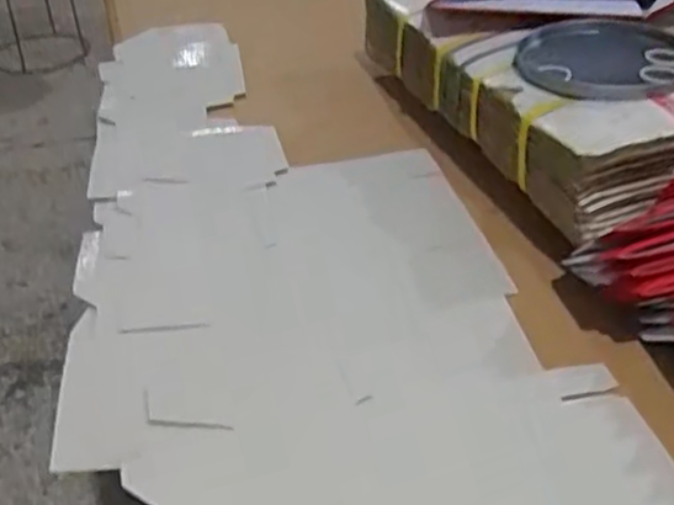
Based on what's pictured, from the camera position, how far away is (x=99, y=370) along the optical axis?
64.5 cm

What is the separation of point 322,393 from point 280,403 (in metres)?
0.03

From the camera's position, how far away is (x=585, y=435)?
1.929ft

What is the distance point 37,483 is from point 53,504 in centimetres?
5.4

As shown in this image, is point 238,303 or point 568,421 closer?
point 568,421

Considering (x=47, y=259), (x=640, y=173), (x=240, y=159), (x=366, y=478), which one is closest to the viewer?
(x=366, y=478)

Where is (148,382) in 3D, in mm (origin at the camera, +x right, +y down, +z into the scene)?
(-147, 101, 631)

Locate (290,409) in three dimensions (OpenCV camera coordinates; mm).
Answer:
(-35, 117, 612)

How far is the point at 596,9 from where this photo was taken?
34.08 inches

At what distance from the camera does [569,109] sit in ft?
2.44

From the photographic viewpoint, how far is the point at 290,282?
73.0cm

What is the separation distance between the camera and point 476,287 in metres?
0.72

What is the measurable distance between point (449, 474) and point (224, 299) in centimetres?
24.7

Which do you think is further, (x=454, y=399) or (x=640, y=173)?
(x=640, y=173)

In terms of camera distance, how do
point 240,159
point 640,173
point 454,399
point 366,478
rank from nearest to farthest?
1. point 366,478
2. point 454,399
3. point 640,173
4. point 240,159

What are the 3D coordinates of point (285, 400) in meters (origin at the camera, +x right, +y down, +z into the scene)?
(-0.039, 0.112, 0.618)

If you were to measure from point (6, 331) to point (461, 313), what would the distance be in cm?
137.5

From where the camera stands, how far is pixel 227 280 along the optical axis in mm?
725

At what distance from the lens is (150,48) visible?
1.19 metres

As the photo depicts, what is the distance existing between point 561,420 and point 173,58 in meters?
0.79

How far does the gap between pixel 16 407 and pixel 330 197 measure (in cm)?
105.8

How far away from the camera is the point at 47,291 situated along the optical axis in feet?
6.25

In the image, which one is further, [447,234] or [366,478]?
[447,234]
